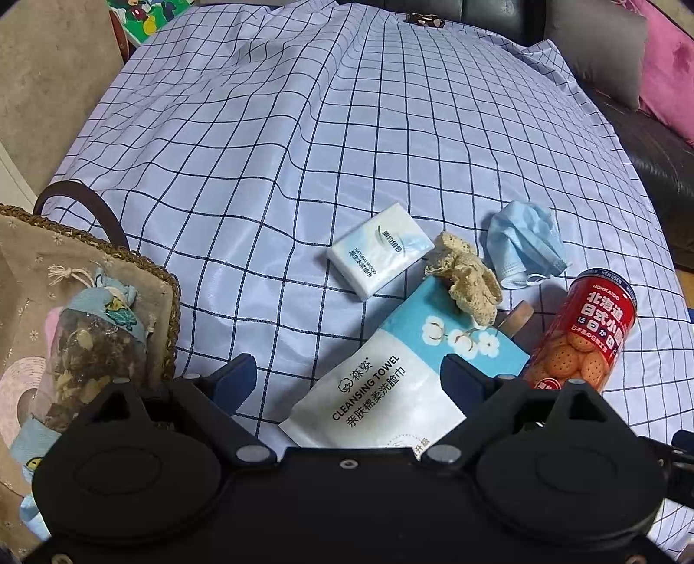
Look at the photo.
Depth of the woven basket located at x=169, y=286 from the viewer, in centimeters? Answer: 17.2 centimeters
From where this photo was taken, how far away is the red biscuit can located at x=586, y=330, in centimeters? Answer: 19.2 centimeters
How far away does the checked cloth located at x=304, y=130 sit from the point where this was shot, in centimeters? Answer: 31.0 centimeters
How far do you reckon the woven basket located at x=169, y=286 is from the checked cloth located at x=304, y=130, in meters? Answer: 0.220 meters
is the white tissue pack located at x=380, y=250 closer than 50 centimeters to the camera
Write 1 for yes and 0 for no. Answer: 1
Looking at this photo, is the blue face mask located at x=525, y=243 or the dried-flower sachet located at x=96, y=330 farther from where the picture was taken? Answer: the blue face mask
